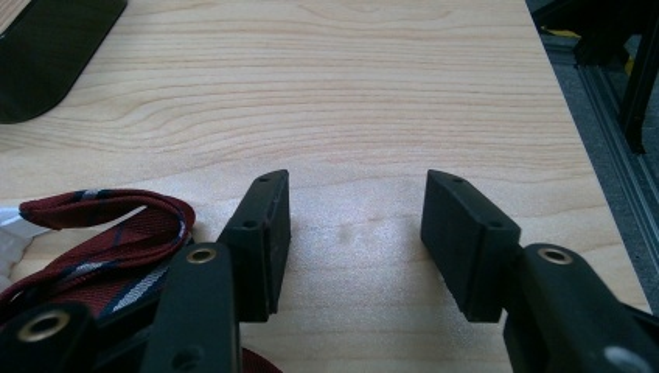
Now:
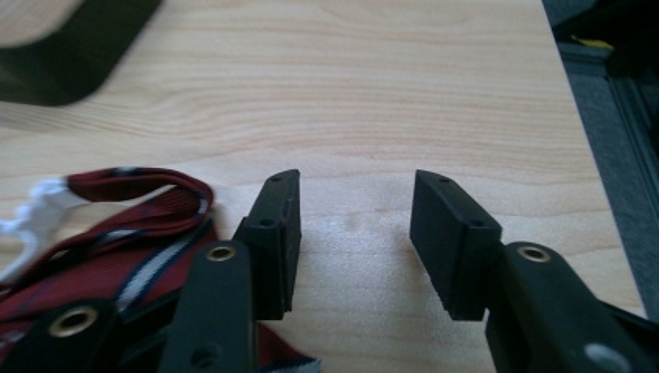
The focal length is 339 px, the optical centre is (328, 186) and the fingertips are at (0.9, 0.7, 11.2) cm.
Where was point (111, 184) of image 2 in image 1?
[75, 209]
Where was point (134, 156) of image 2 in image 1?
[102, 174]
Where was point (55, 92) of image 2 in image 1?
[8, 108]
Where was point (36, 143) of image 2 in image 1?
out of view
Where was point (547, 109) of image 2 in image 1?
[537, 103]
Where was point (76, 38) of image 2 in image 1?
[28, 45]
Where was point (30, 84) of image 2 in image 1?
out of view
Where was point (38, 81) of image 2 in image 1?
out of view
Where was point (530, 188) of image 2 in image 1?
[526, 187]
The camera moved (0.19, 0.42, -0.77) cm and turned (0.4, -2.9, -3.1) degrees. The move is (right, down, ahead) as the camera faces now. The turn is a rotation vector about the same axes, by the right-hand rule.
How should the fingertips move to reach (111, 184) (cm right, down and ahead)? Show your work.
Match in image 1: (75, 209)
Lens distortion: small
With the camera's turn undone = (75, 209) rotated by (-0.4, 2.9, 3.1) degrees = (100, 198)
Parallax in y = 198 − 184 = 14 px
Pixels from centre = 198 − 186 = 12 px
Depth = (focal length × move down − pixels from centre × move ahead) ÷ parallax = (339 × 0.42 − 12 × (-0.77)) ÷ 14 = (142.38 − (-9.24)) ÷ 14 = 151.62 ÷ 14 = 10.8 cm
Right of the camera = (x − centre x) × depth ÷ focal length = (111 − 328) × 10.8 ÷ 339 = -6.9 cm
Down from the camera = (y − centre y) × depth ÷ focal length = (184 − 186) × 10.8 ÷ 339 = -0.1 cm
From the fingertips = (right, down, depth) − fingertips = (-6.9, -0.1, 10.8) − (0.9, 0.7, 11.2) = (-7.8, -0.8, -0.4) cm
Between the fingers? no
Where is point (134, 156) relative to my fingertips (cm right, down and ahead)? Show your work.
Match in image 1: (102, 174)
Lens distortion: small
With the camera's turn undone = (102, 174) rotated by (-0.4, 2.9, 3.1) degrees = (127, 165)
Parallax in y = 165 − 156 = 9 px, too small to triangulate
Depth by eye ≈ 13.3 cm
Right of the camera = (x − centre x) × depth ÷ focal length = (134 − 328) × 13.3 ÷ 339 = -7.6 cm
Down from the camera = (y − centre y) × depth ÷ focal length = (156 − 186) × 13.3 ÷ 339 = -1.2 cm
From the fingertips = (right, down, depth) − fingertips = (-7.6, -1.2, 13.3) − (0.9, 0.7, 11.2) = (-8.5, -1.9, 2.1) cm
Between the fingers? no
